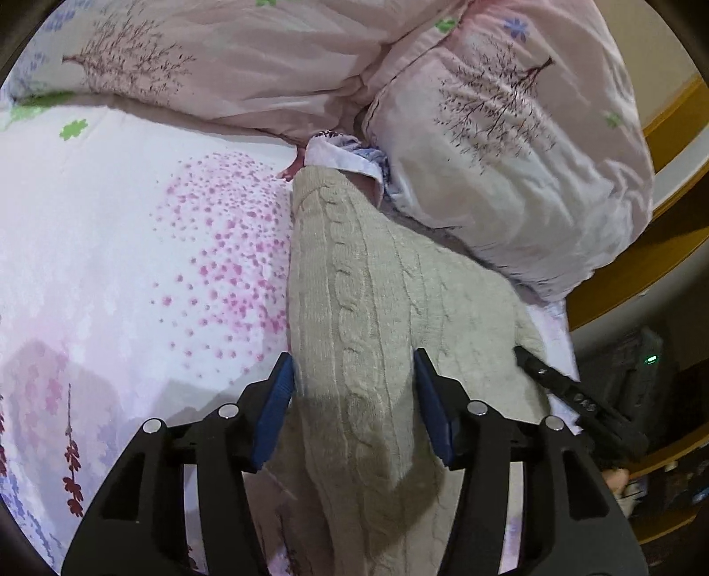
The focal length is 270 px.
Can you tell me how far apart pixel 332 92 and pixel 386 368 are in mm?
211

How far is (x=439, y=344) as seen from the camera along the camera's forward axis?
13.0 centimetres

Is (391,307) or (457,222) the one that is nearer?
(391,307)

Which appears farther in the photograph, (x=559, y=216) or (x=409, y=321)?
(x=559, y=216)

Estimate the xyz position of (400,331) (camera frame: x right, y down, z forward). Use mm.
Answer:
(20, 18, 115)

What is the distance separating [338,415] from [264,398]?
2.8cm

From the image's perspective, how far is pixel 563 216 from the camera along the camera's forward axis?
0.190m

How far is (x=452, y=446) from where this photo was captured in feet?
0.209

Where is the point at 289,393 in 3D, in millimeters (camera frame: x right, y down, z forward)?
(-26, 42, 101)

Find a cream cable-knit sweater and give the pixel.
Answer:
[377,288]

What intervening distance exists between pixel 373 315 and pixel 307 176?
0.332 feet

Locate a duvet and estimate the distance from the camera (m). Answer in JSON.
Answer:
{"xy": [510, 146], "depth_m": 0.163}

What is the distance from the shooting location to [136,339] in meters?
0.089

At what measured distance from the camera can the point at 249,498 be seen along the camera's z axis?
0.283ft

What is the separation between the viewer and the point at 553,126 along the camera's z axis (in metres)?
0.133

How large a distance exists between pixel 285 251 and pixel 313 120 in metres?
0.123

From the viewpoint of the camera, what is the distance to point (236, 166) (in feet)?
0.537

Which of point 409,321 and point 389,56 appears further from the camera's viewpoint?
point 389,56

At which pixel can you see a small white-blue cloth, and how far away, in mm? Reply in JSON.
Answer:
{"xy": [346, 151], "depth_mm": 172}

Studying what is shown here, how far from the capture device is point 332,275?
12.1 centimetres

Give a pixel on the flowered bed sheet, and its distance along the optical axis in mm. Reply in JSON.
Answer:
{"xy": [133, 248], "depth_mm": 102}
